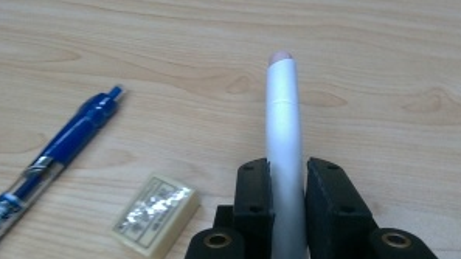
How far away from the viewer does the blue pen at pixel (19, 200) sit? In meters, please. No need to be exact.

Roughly 0.15 meters

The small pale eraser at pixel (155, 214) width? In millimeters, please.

Roughly 24 millimeters

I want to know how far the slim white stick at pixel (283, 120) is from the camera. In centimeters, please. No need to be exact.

Roughly 12 centimeters

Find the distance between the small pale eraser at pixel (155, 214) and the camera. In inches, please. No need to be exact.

Roughly 5 inches

